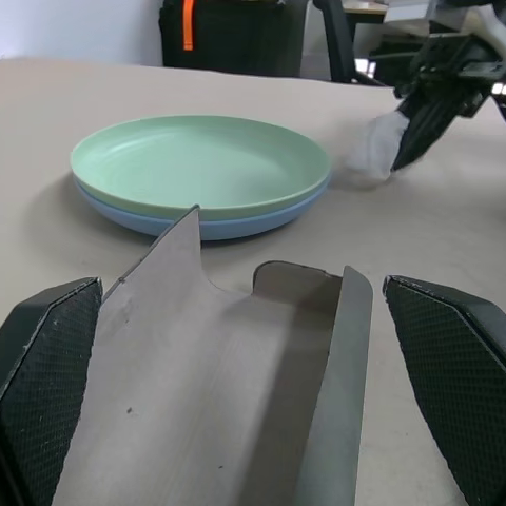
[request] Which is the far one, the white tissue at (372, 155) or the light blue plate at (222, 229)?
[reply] white tissue
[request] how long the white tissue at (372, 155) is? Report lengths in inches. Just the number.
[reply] 2.1
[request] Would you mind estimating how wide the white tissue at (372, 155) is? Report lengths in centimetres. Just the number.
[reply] 3.1
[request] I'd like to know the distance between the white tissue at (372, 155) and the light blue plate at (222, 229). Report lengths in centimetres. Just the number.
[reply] 14.8
